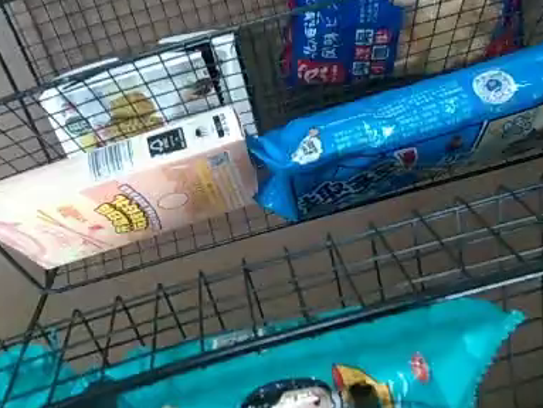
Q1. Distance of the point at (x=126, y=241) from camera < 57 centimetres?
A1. Yes.

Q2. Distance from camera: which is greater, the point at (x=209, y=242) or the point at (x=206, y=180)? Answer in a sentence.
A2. Of the pair the point at (x=209, y=242) and the point at (x=206, y=180), the one farther out is the point at (x=209, y=242).

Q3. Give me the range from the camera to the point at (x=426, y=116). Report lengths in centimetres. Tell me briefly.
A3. The point at (x=426, y=116) sits 30.2 centimetres from the camera.

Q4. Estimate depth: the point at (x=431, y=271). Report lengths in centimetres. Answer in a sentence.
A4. Relative to the camera, the point at (x=431, y=271) sits at a depth of 58.5 centimetres.

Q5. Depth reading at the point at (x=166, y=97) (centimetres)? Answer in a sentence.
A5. The camera is separated from the point at (x=166, y=97) by 42.0 centimetres.

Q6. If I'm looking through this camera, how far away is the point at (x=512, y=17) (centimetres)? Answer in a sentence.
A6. The point at (x=512, y=17) appears at a camera distance of 44.0 centimetres.

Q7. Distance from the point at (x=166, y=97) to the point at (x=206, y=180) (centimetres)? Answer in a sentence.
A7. Between the point at (x=206, y=180) and the point at (x=166, y=97), the distance is 13.1 centimetres.

